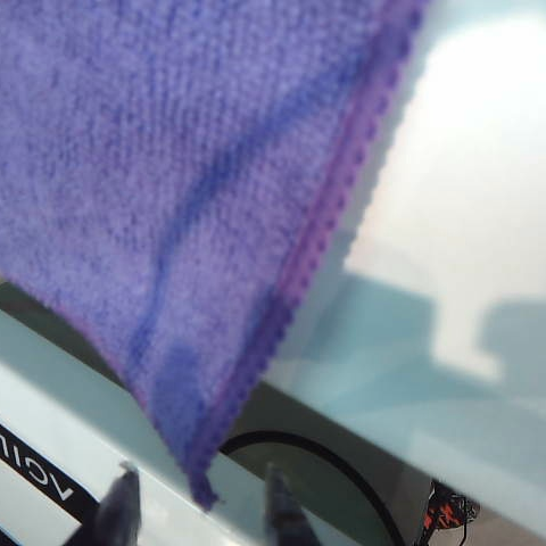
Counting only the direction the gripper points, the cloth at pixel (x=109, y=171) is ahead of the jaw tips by 2.8 cm.
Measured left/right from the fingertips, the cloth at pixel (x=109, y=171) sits 1.8 cm to the left.
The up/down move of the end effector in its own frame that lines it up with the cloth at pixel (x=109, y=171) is 4.8 cm up.
